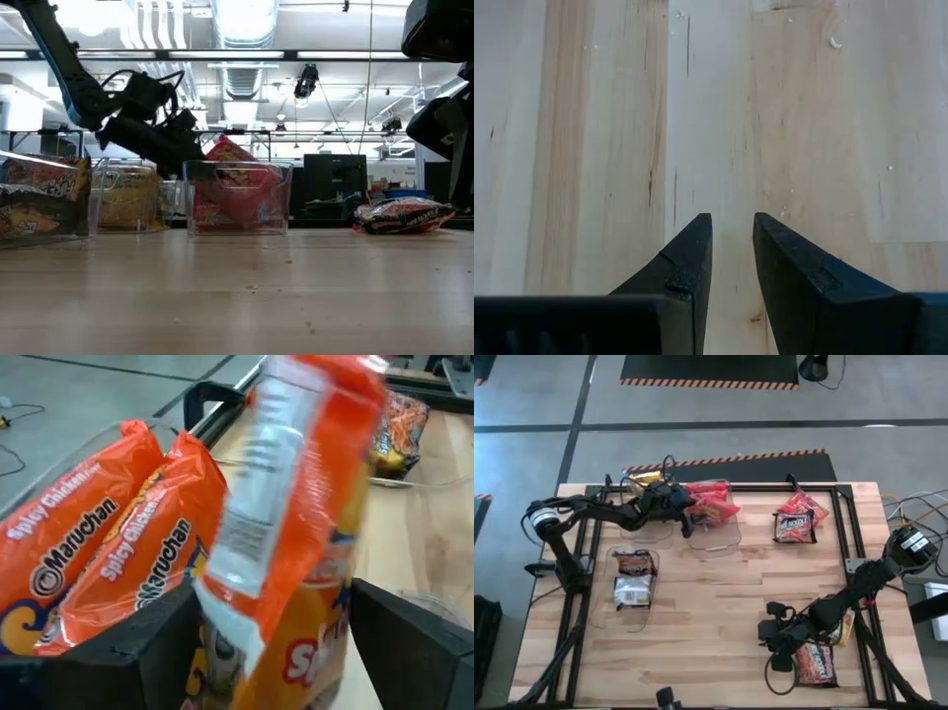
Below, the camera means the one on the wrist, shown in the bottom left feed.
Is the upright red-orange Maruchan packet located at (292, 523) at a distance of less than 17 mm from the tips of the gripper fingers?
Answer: no
